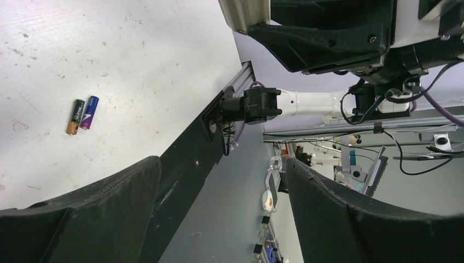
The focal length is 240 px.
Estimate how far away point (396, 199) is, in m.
2.464
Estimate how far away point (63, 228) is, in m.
0.064
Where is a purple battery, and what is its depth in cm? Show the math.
Position in the image: (87, 118)
Edge pixels: (84, 129), (95, 96)
Apparent span = sqrt((95 - 84)^2 + (129 - 96)^2) = 35 px
Actual span ≈ 4.4 cm
Depth = focal length * actual span / apparent span = 240 * 4.4 / 35 = 30.2 cm
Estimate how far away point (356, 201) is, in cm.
7.9
